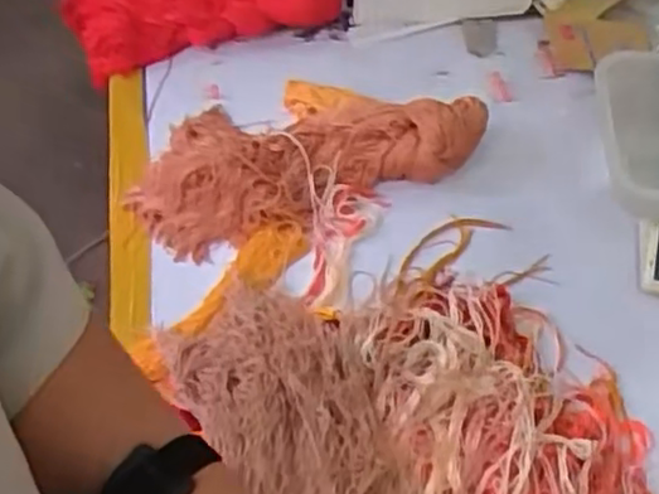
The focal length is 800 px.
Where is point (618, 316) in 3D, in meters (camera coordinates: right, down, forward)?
(0.304, 0.074, 0.838)

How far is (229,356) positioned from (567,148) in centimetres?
47.6

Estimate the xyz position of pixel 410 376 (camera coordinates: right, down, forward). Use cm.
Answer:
(7.6, 12.2, 75.4)

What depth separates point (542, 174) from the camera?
36.99 inches

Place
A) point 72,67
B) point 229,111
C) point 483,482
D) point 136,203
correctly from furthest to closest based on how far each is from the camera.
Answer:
point 72,67 > point 229,111 > point 136,203 > point 483,482

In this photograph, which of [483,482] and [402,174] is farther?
[402,174]

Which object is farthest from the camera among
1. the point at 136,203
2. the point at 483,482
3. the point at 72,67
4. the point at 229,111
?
the point at 72,67

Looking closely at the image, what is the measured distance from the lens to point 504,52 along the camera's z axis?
1.062 metres

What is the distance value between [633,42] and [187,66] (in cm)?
54.8

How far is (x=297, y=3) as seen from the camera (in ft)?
3.551

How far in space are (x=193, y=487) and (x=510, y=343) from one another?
1.600ft

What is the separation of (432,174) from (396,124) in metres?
0.071

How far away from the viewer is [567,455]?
744 mm

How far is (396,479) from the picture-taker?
2.255 ft

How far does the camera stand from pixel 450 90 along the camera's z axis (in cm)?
102.3

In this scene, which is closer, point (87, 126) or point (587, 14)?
point (587, 14)

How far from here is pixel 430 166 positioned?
90.7 cm

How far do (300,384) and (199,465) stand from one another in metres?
0.327

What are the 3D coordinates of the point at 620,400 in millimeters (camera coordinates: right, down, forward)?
(289, 152, 791)

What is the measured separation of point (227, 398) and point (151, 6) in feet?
1.783

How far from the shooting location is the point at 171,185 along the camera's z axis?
881 millimetres

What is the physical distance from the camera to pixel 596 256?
0.870 meters

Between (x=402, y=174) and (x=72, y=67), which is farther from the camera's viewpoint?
(x=72, y=67)
